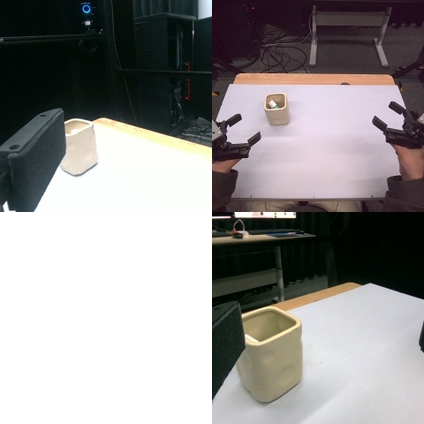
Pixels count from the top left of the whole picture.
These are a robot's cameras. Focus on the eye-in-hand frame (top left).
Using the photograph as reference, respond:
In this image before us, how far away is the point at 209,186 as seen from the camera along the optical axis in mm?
358

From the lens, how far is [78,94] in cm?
156.7

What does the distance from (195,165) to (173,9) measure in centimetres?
231.0

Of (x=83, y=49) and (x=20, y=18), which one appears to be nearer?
(x=20, y=18)

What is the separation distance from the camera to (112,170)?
45.2 cm

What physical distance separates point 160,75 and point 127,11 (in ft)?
1.86

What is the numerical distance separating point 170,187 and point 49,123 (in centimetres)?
35.5

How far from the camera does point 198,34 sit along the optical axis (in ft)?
6.51

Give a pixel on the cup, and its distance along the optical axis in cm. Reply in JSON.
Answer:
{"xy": [80, 147], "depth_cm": 43.5}

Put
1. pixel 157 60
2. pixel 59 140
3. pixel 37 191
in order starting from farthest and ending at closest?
pixel 157 60 → pixel 59 140 → pixel 37 191

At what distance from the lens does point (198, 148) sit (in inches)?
20.52

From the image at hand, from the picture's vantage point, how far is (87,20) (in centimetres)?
148.4

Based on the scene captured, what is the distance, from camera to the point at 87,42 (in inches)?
61.21

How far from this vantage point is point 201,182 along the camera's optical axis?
1.223 feet

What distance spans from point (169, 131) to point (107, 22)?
1132 mm

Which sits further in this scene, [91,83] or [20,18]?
[91,83]

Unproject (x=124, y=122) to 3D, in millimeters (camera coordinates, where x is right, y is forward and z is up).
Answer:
(173, 1806, -154)

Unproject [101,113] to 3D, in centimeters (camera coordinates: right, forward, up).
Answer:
(-4.1, 174.7, -6.8)
